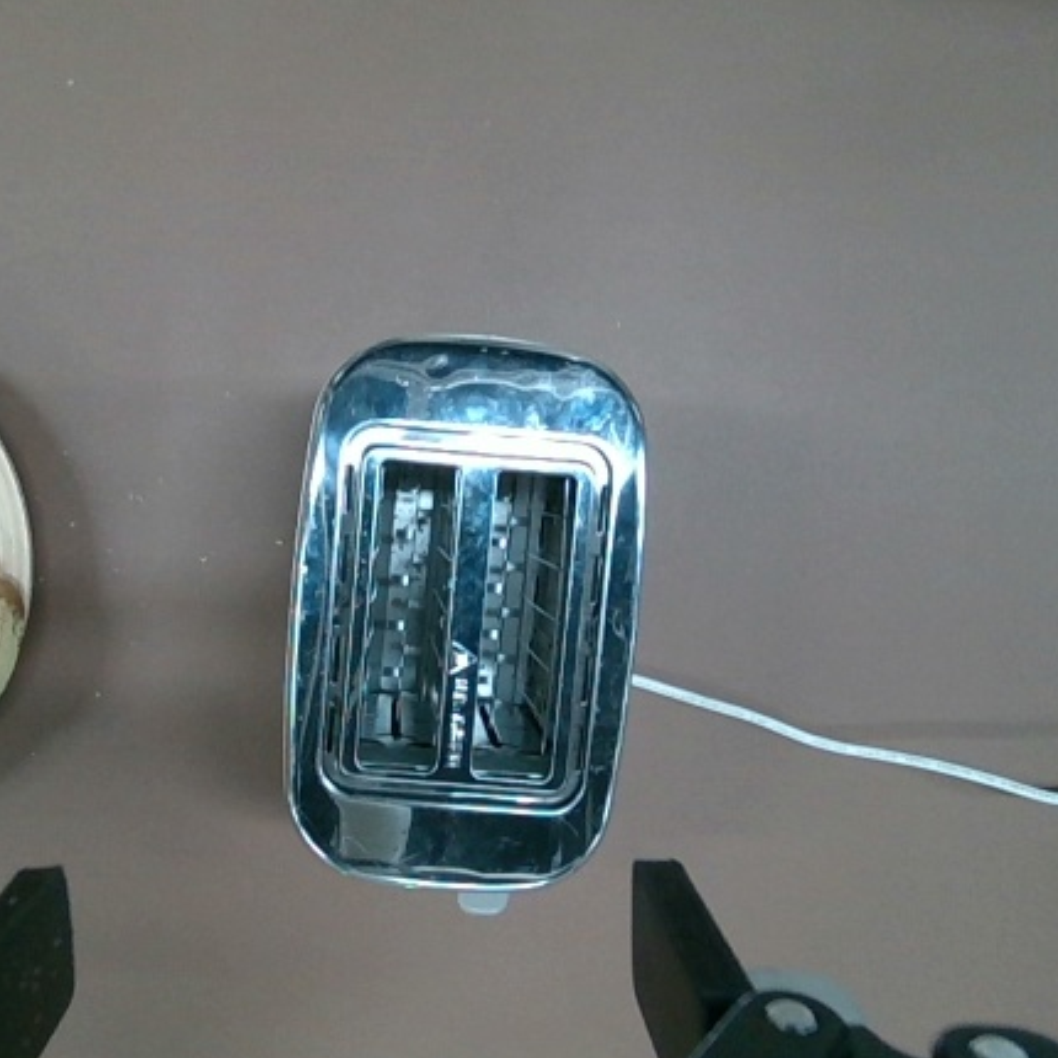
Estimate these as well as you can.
### Longest visible extent of the toaster?
about 24.6 cm

### What's the toaster's width?
about 15.4 cm

### Please report the distance between the lens and the toaster.
about 42.7 cm

